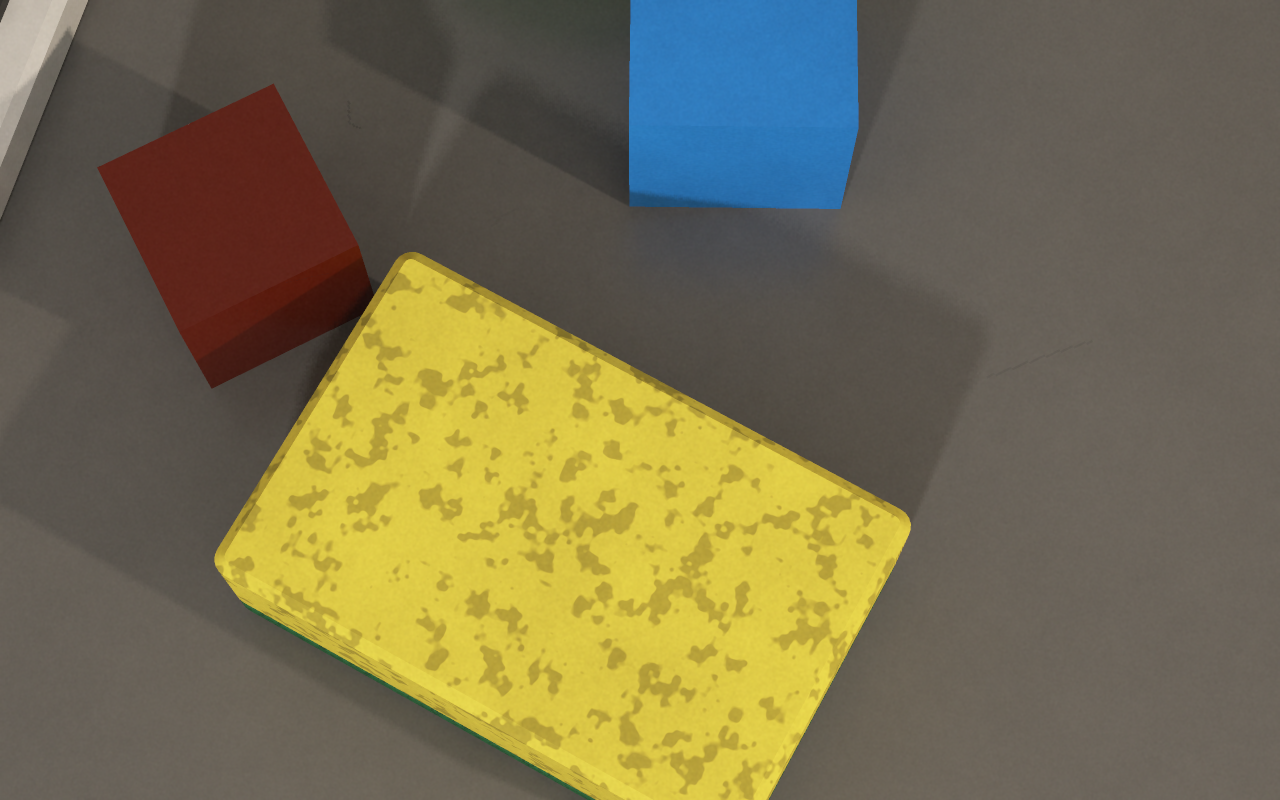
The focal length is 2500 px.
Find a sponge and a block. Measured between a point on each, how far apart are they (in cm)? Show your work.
Sponge: at (559, 549), depth ~ 41.5 cm
Block: at (742, 103), depth ~ 43.0 cm
Difference in the image plane ~ 8.2 cm
Depth difference = 43.0 - 41.5 = 1.5 cm
Distance = sqrt(difference in the image plane**2 + depth difference**2) = sqrt(8.2**2 + 1.5**2) = 8.3 cm
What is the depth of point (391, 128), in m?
0.471
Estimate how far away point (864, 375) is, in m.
0.457
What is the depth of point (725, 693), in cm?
40.8
